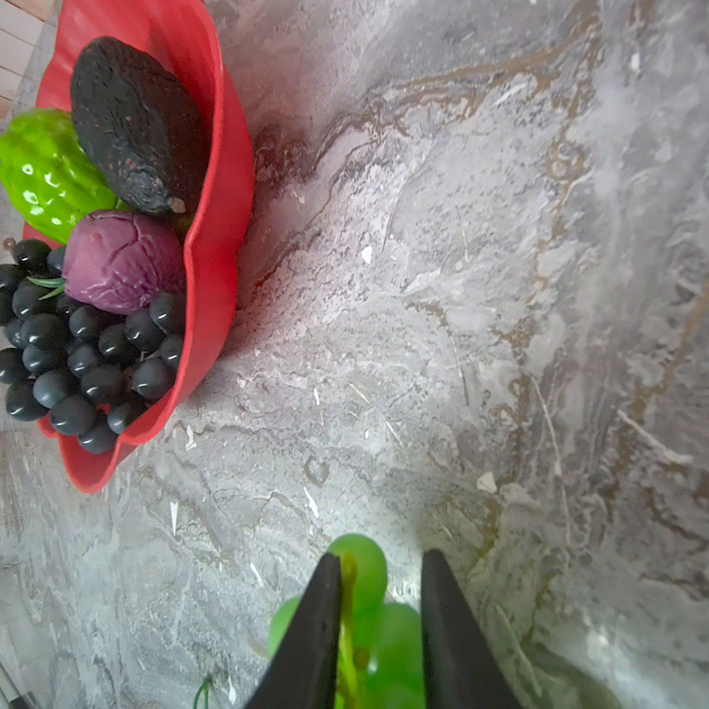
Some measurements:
Determine whether the red petalled fruit bowl at 169,28 is within 140 mm of the end-effector fingertips. Write 1 for yes and 0 for no.
0
Determine whether the purple-pink ball at 125,252 is within 400 mm of the end-effector fingertips. Write 1 for yes and 0 for no.
1
